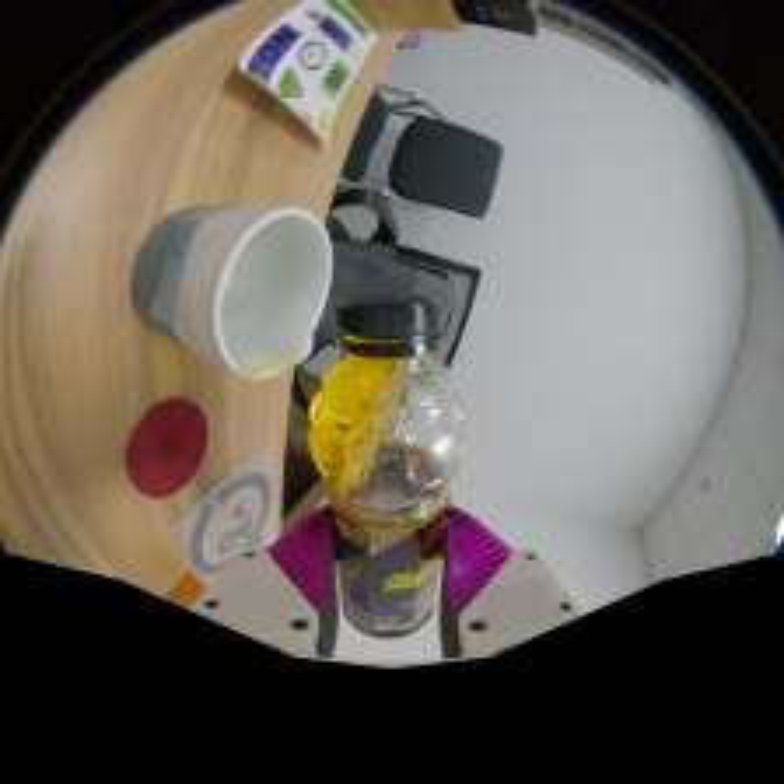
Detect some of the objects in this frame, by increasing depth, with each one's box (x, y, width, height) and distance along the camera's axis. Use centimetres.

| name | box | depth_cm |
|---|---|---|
| white ceramic mug | [133, 206, 199, 172] | 17.6 |
| red round coaster | [126, 399, 80, 98] | 18.8 |
| black chair | [304, 189, 176, 179] | 80.2 |
| black chair | [343, 88, 161, 129] | 85.9 |

